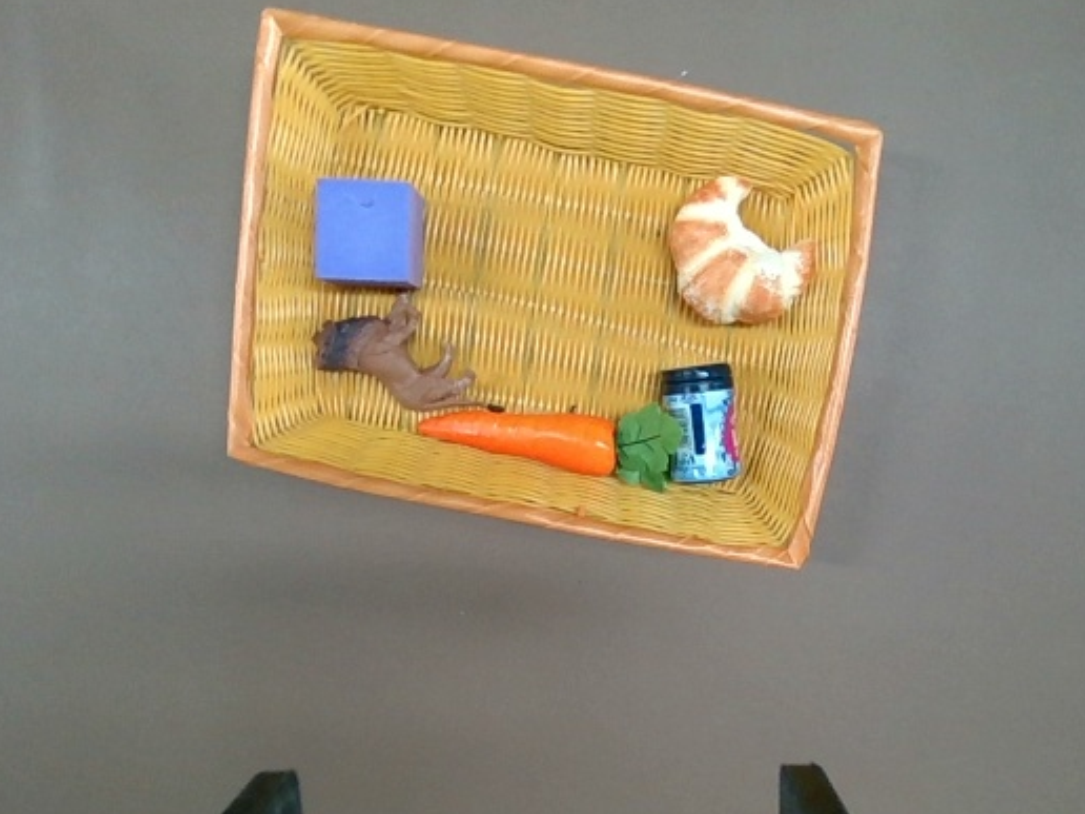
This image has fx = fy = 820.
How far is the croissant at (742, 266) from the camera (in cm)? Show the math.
Actual span ≈ 9.6 cm
Edge pixels: (679, 210), (788, 306)
Span in the image = √((788 - 679)² + (306 - 210)²) = 145 px
Distance from the camera = focal length · actual span / span in the image = 820 · 9.6 / 145 = 54.3 cm
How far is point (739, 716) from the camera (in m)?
0.617
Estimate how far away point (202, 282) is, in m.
0.581
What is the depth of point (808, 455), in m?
0.540
